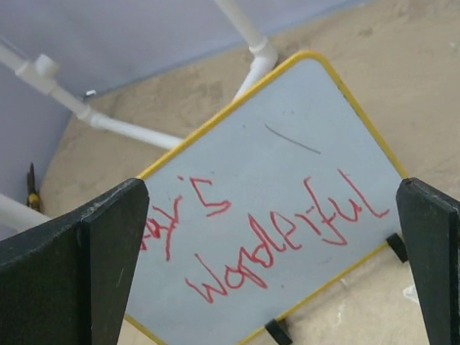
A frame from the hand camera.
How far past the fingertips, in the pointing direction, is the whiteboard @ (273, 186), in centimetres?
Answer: It's 14.8cm.
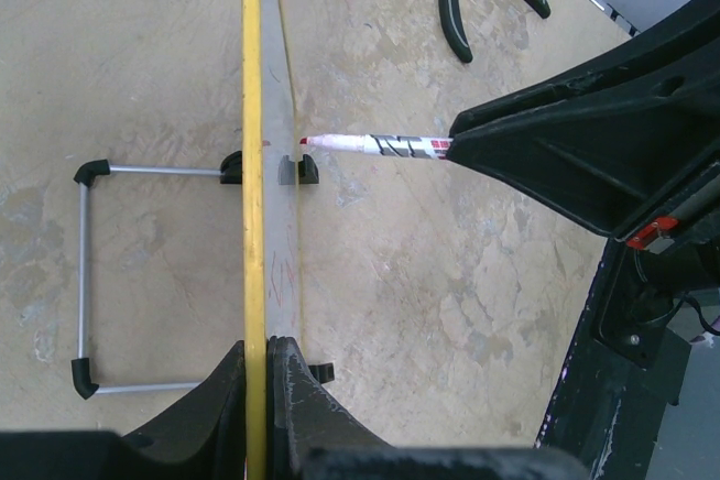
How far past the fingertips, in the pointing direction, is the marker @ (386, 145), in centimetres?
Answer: It's 11.3cm.
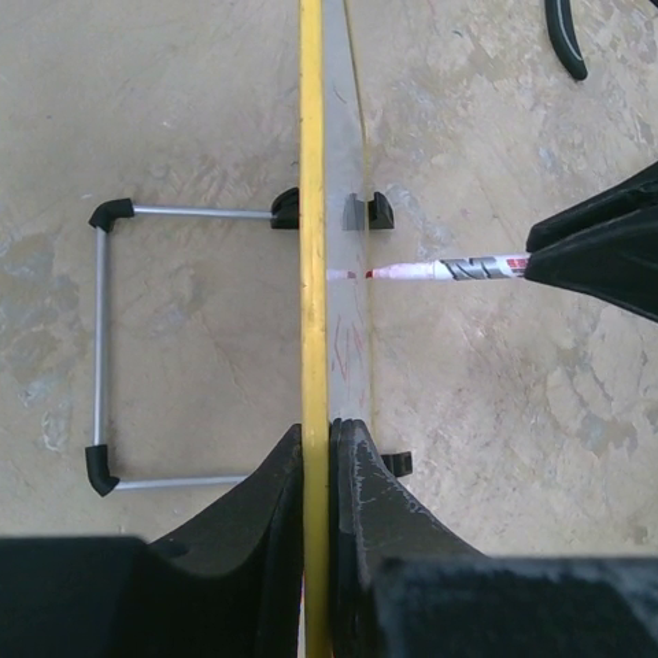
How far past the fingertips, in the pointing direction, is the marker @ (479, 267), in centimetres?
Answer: It's 10.9cm.
